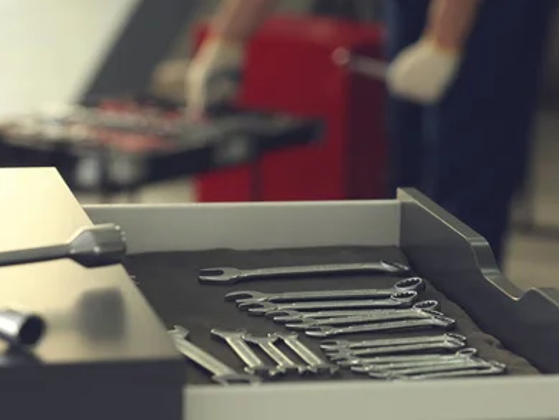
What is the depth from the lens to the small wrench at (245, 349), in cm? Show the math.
Opposite edges: (211, 330), (275, 369)
Physical span across the view: about 7.0 cm
Apparent span = sqrt((275 - 211)^2 + (369 - 330)^2) = 75 px
Focal length: about 2490 px
Depth = focal length * physical span / apparent span = 2490 * 7.0 / 75 = 232.4 cm
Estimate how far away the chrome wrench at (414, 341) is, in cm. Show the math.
Opposite edges: (320, 345), (465, 340)
Physical span across the view: about 13.9 cm
Apparent span = sqrt((465 - 320)^2 + (345 - 340)^2) = 145 px
Depth = focal length * physical span / apparent span = 2490 * 13.9 / 145 = 238.7 cm
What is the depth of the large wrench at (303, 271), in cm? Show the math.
Opposite edges: (197, 276), (409, 268)
Physical span across the view: about 21.9 cm
Apparent span = sqrt((409 - 197)^2 + (276 - 268)^2) = 212 px
Depth = focal length * physical span / apparent span = 2490 * 21.9 / 212 = 257.2 cm
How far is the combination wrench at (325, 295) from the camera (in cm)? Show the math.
Opposite edges: (226, 300), (425, 285)
Physical span across the view: about 20.0 cm
Apparent span = sqrt((425 - 226)^2 + (300 - 285)^2) = 200 px
Depth = focal length * physical span / apparent span = 2490 * 20.0 / 200 = 249.0 cm
